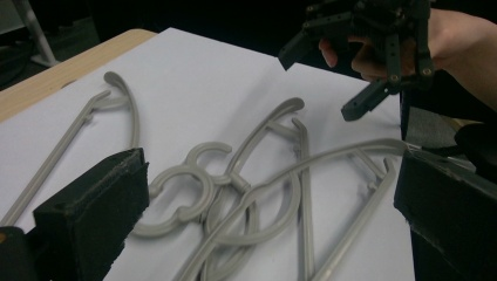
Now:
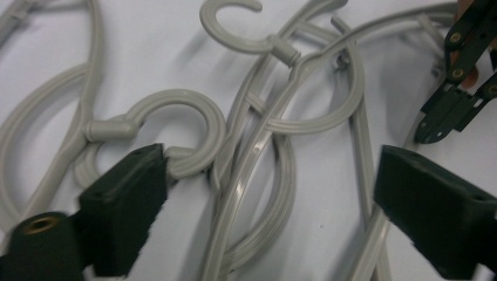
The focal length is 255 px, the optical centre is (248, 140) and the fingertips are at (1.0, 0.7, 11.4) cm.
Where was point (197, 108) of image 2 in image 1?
[197, 179]
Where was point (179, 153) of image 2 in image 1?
[184, 209]
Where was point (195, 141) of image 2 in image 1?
[191, 202]
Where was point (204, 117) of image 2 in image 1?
[201, 185]
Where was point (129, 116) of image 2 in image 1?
[155, 182]
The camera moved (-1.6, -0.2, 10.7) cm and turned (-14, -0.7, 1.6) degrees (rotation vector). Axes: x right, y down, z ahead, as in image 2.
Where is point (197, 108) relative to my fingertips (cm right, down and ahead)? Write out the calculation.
In image 1: (197, 179)
Lens distortion: small
Corrected for the turn = (197, 179) rotated by (14, 0.7, -1.6) degrees = (201, 118)
Parallax in y = 118 − 108 = 10 px
Pixels from centre = 118 − 140 = -22 px
Depth = (focal length × move down − pixels from centre × move ahead) / parallax = (255 × (-0.2) − (-22) × 10.7) / 10 = (-51 − (-235.4)) / 10 = 184.4 / 10 = 18.4 cm
Right of the camera = (x − centre x) × depth / focal length = (197 − 248) × 18.4 / 255 = -3.7 cm
Down from the camera = (y − centre y) × depth / focal length = (108 − 140) × 18.4 / 255 = -2.3 cm
From the fingertips = (right, down, depth) − fingertips = (-3.7, -2.3, 18.4) − (1.0, 0.7, 11.4) = (-4.7, -3.0, 7.0) cm
Is that point where the fingertips would close? no
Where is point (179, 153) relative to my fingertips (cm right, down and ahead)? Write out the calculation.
In image 1: (184, 209)
Lens distortion: small
Corrected for the turn = (184, 209) rotated by (14, 0.7, -1.6) degrees = (191, 147)
Parallax in x = 191 − 179 = 12 px
Pixels from centre = 191 − 248 = -57 px
Depth = (focal length × move right − pixels from centre × move ahead) / parallax = (255 × (-1.6) − (-57) × 10.7) / 12 = (-408 − (-609.9)) / 12 = 201.9 / 12 = 16.8 cm
Right of the camera = (x − centre x) × depth / focal length = (179 − 248) × 16.8 / 255 = -4.5 cm
Down from the camera = (y − centre y) × depth / focal length = (153 − 140) × 16.8 / 255 = 0.9 cm
From the fingertips = (right, down, depth) − fingertips = (-4.5, 0.9, 16.8) − (1.0, 0.7, 11.4) = (-5.5, 0.2, 5.4) cm
Is that point where the fingertips would close? no
